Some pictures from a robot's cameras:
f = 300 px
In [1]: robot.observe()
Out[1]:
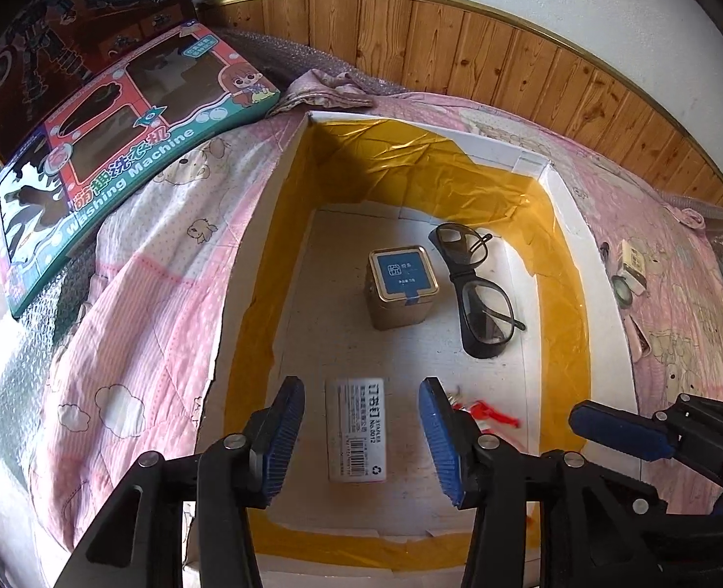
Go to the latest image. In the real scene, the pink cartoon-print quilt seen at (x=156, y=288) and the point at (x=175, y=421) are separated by 0.134 meters, point to point.
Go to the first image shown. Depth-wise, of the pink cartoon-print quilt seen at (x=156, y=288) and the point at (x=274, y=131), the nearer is the pink cartoon-print quilt seen at (x=156, y=288).
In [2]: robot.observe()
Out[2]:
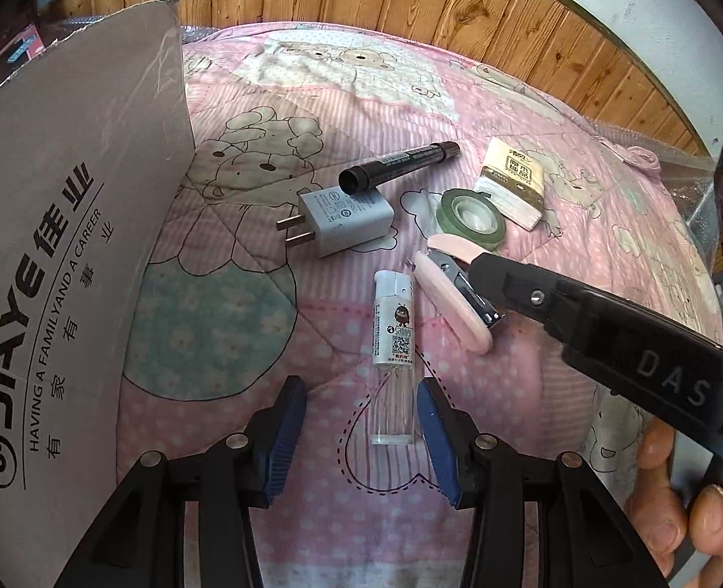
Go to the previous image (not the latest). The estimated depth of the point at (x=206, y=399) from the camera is 0.106 meters.
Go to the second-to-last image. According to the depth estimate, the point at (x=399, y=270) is 0.225 meters from the camera.
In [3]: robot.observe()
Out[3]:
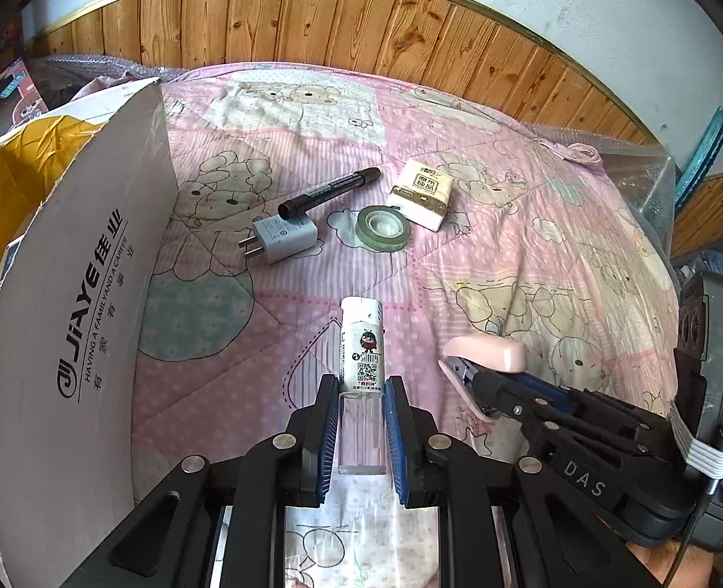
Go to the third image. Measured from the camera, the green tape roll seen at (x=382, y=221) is 0.261 meters away.
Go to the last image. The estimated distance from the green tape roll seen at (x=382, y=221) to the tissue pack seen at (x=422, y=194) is 0.047 meters.
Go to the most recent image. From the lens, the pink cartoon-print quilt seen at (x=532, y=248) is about 0.306 meters away.
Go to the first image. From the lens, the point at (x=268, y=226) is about 0.182 meters away.
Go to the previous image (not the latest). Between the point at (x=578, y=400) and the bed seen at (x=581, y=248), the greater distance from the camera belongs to the bed seen at (x=581, y=248).
